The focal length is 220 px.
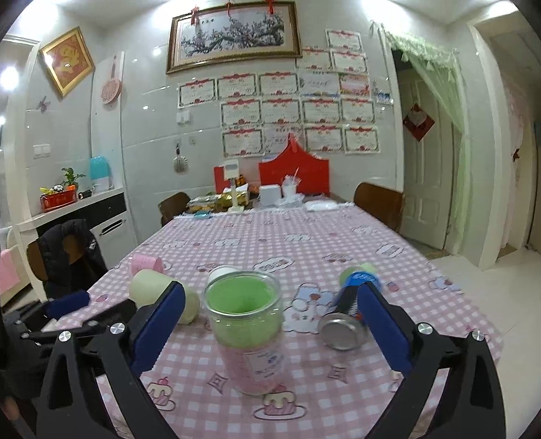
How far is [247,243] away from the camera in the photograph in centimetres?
62.4

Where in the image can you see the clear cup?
(249, 328)

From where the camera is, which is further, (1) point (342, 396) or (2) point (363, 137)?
(2) point (363, 137)

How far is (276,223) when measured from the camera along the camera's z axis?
0.786 metres

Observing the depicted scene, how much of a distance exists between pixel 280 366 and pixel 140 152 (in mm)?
1673

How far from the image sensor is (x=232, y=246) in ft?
2.007

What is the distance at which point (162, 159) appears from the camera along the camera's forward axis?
1.391m

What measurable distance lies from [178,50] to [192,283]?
5.374 ft

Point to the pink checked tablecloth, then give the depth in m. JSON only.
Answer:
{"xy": [307, 391], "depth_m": 0.186}

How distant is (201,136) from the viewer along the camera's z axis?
1357 millimetres

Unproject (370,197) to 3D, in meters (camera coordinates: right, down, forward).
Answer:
(0.507, -0.115, 1.017)

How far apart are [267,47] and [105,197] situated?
1534 millimetres

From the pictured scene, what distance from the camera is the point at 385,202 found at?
2.881 feet

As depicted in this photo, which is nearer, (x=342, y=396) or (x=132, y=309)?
(x=132, y=309)

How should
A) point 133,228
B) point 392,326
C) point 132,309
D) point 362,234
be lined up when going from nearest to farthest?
point 392,326
point 132,309
point 362,234
point 133,228

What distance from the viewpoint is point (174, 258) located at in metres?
0.547

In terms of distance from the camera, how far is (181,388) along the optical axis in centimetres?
18.8

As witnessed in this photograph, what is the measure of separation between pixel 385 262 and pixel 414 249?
0.119 metres

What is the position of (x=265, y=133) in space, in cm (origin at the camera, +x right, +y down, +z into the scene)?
(-3.4, -56.7, 136.3)
